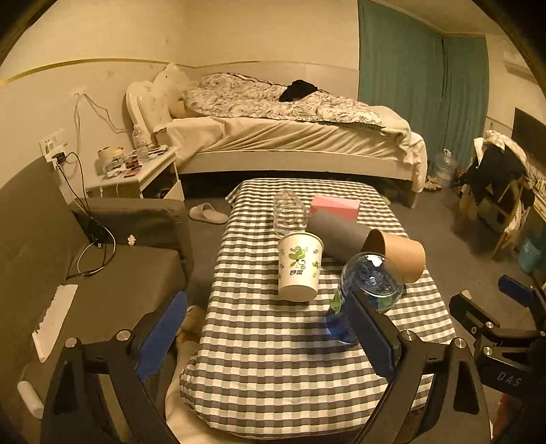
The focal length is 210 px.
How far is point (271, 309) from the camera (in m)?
0.283
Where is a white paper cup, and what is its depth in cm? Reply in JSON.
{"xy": [300, 248], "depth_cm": 28.8}
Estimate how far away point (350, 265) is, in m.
0.208
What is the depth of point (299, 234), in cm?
30.3
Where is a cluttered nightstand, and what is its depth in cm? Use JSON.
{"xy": [111, 187], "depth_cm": 78.1}
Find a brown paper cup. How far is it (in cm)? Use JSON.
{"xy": [406, 253], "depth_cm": 25.9}
